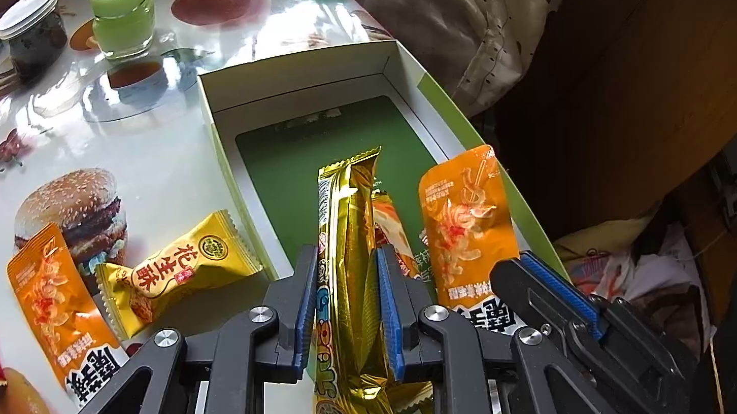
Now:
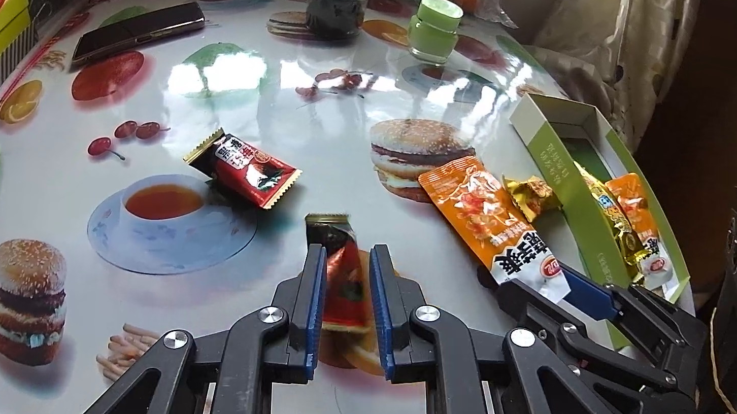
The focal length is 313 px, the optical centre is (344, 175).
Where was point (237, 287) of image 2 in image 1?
out of view
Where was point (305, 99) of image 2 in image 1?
out of view
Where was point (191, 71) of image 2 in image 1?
out of view
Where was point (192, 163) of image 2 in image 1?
out of view
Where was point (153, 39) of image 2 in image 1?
out of view
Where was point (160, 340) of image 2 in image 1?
on the gripper
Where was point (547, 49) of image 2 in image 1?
out of view
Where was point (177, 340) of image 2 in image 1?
on the gripper
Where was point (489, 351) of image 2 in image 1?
on the gripper
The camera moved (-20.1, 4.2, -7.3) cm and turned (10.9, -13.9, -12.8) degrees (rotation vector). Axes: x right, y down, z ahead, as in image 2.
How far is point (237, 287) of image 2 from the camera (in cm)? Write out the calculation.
In image 1: out of view, so can't triangulate
Depth: about 14.4 cm
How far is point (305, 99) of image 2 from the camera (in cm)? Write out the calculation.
In image 1: out of view, so can't triangulate
Depth: about 24.2 cm
